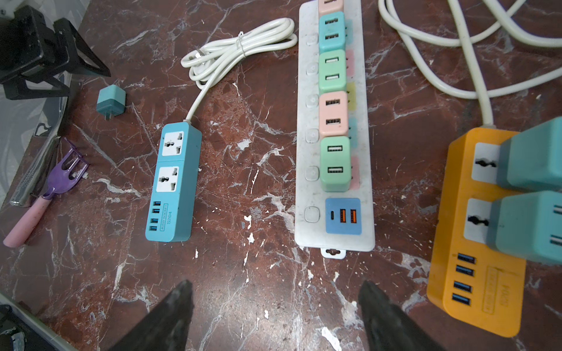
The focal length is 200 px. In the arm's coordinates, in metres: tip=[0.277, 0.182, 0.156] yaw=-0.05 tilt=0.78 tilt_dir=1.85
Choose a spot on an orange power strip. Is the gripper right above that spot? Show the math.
Orange power strip: at (477, 277)
Going straight down, the gripper lands at: (310, 256)
Gap right in the image: about 0.140 m
Gap up in the image: about -0.008 m
Image right, in the arm's axes = (cos(yaw), sin(yaw)) = (cos(-0.05), sin(-0.05)) = (0.999, -0.050)
Image up, in the arm's axes = (-sin(yaw), cos(yaw)) = (0.050, 0.999)
Move = gap right * image right + gap up * image up = 0.140 * (0.999, -0.050) + (-0.008) * (0.050, 0.999) = (0.139, -0.015) m
Goal = tip + move = (0.277, 0.182) + (0.139, -0.015) = (0.416, 0.167) m
Distance to move = sqrt(0.139^2 + (-0.015)^2) = 0.140 m
Lined up (within 0.02 m)? 0.140 >= 0.02, so no
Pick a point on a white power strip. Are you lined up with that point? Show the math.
White power strip: at (311, 235)
Going straight down, the gripper lands at: (310, 256)
Gap right in the image: about 0.006 m
Gap up in the image: about 0.022 m
Image right, in the arm's axes = (cos(yaw), sin(yaw)) = (cos(-0.05), sin(-0.05)) = (0.999, -0.050)
Image up, in the arm's axes = (-sin(yaw), cos(yaw)) = (0.050, 0.999)
Move = gap right * image right + gap up * image up = 0.006 * (0.999, -0.050) + 0.022 * (0.050, 0.999) = (0.007, 0.022) m
Goal = tip + move = (0.277, 0.182) + (0.007, 0.022) = (0.284, 0.204) m
Distance to move = sqrt(0.007^2 + 0.022^2) = 0.023 m
Lined up (within 0.02 m)? 0.023 >= 0.02, so no
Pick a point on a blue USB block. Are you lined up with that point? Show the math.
Blue USB block: at (172, 200)
Going straight down, the gripper lands at: (310, 256)
Gap right in the image: about -0.176 m
Gap up in the image: about 0.065 m
Image right, in the arm's axes = (cos(yaw), sin(yaw)) = (cos(-0.05), sin(-0.05)) = (0.999, -0.050)
Image up, in the arm's axes = (-sin(yaw), cos(yaw)) = (0.050, 0.999)
Move = gap right * image right + gap up * image up = -0.176 * (0.999, -0.050) + 0.065 * (0.050, 0.999) = (-0.173, 0.074) m
Goal = tip + move = (0.277, 0.182) + (-0.173, 0.074) = (0.104, 0.256) m
Distance to move = sqrt((-0.173)^2 + 0.074^2) = 0.188 m
Lined up (within 0.02 m)? 0.188 >= 0.02, so no
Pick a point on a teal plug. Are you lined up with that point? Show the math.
Teal plug: at (110, 106)
Going straight down, the gripper lands at: (310, 256)
Gap right in the image: about -0.348 m
Gap up in the image: about 0.236 m
Image right, in the arm's axes = (cos(yaw), sin(yaw)) = (cos(-0.05), sin(-0.05)) = (0.999, -0.050)
Image up, in the arm's axes = (-sin(yaw), cos(yaw)) = (0.050, 0.999)
Move = gap right * image right + gap up * image up = -0.348 * (0.999, -0.050) + 0.236 * (0.050, 0.999) = (-0.336, 0.253) m
Goal = tip + move = (0.277, 0.182) + (-0.336, 0.253) = (-0.059, 0.435) m
Distance to move = sqrt((-0.336)^2 + 0.253^2) = 0.421 m
Lined up (within 0.02 m)? 0.421 >= 0.02, so no
